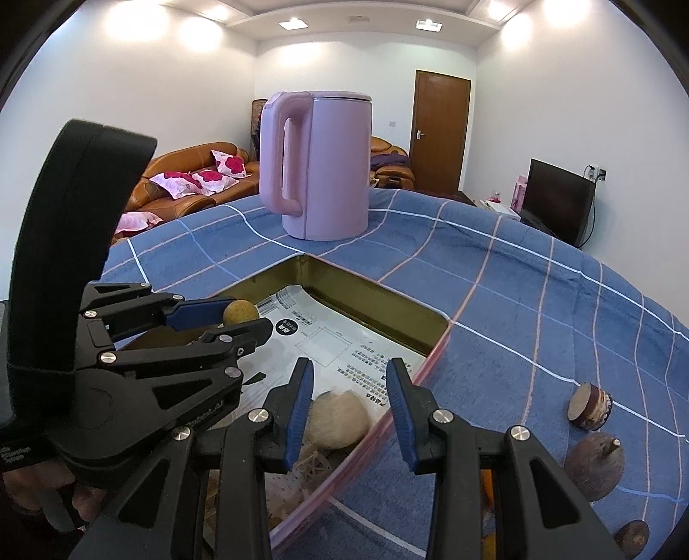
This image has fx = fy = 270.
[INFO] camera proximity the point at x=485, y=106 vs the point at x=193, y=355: point at x=193, y=355
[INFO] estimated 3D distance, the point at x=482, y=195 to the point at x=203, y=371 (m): 3.60
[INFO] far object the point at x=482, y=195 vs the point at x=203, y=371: point at x=482, y=195
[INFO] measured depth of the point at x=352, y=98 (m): 0.27
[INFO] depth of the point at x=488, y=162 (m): 2.66
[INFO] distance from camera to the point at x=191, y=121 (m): 2.22
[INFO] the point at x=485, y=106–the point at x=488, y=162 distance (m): 0.91
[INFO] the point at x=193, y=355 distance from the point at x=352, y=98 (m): 0.33
